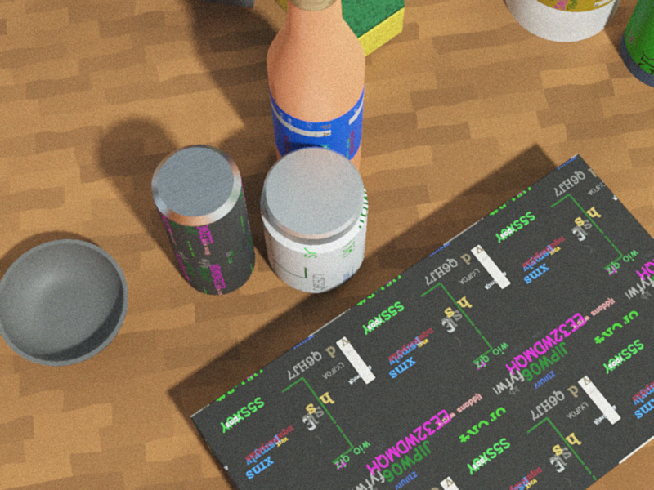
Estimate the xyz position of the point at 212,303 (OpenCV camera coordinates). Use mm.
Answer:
(-79, 40, 761)

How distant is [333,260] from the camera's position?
0.705 m

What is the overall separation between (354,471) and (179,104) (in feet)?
1.020

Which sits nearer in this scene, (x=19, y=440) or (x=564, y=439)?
(x=564, y=439)

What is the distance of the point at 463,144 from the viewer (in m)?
0.804

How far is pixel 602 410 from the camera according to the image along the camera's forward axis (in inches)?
26.75

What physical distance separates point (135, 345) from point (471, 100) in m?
0.303

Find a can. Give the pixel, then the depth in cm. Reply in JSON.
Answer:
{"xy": [205, 217], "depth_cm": 64.0}

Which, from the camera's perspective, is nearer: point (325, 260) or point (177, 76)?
point (325, 260)

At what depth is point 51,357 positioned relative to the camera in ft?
2.405

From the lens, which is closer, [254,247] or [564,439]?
[564,439]

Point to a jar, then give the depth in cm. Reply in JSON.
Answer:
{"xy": [314, 219], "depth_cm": 67.4}

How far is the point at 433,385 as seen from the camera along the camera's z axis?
27.00 inches

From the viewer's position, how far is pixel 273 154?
802 mm

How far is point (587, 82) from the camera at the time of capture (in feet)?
2.697

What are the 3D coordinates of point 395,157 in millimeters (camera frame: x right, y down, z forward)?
(50, -64, 800)

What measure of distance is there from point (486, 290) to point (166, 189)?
216 mm

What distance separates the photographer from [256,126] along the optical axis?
81.0 centimetres

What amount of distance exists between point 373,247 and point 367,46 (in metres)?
0.155
